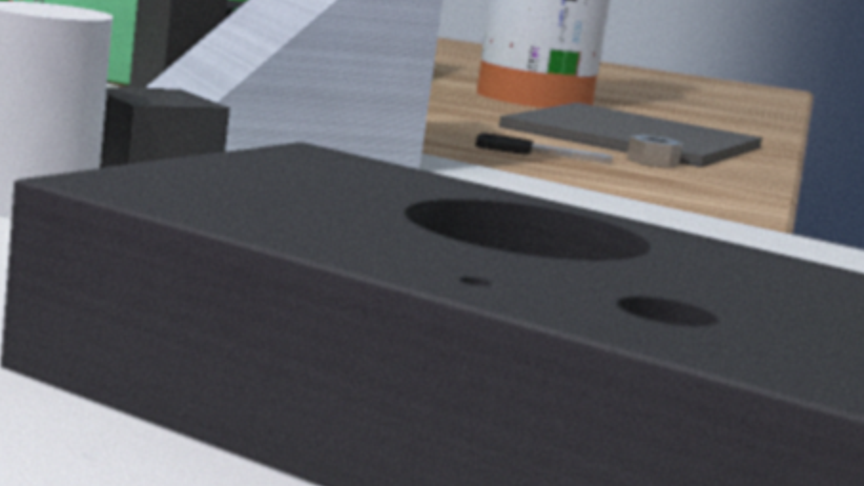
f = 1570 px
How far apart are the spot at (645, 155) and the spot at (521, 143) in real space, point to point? approx. 4 cm
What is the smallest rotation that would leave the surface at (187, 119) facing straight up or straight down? approx. 90 deg
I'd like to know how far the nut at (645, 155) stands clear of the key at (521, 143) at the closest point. approx. 1 cm
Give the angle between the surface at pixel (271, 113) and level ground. approx. 90 deg
